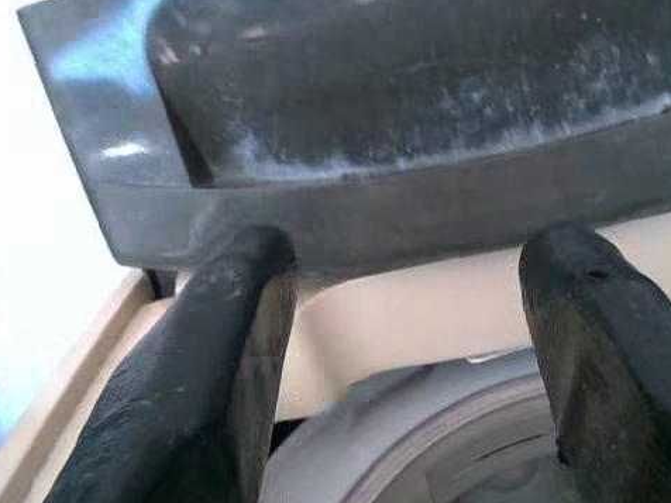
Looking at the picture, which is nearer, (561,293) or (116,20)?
(561,293)

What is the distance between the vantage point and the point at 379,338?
0.33 meters

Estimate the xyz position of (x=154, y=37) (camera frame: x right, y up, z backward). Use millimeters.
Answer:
(-80, 95, -254)

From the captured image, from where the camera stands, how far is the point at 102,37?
25.5cm

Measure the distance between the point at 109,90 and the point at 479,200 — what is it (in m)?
0.18

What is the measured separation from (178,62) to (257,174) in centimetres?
6.3

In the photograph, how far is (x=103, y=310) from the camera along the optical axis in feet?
1.01

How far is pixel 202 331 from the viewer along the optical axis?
0.218ft

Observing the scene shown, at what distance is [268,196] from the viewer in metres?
0.28

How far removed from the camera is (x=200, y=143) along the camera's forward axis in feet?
0.92

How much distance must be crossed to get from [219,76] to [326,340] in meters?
0.15

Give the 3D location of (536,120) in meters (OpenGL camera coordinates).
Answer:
(0.096, 0.062, -0.264)

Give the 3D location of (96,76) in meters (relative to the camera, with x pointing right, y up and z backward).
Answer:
(-0.108, 0.080, -0.263)

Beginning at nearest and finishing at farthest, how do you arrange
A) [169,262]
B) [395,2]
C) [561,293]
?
[561,293] < [395,2] < [169,262]

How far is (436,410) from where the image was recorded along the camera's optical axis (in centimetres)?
39.0

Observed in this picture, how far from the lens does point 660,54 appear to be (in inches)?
9.82

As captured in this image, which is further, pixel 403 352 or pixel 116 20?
pixel 403 352

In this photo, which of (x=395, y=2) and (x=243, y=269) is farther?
(x=395, y=2)

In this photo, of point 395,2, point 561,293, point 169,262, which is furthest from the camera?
point 169,262

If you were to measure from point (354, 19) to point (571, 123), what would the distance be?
11.3 centimetres

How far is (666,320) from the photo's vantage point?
0.212ft

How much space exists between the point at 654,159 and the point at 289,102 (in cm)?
17.7

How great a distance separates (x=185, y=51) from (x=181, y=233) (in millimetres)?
90
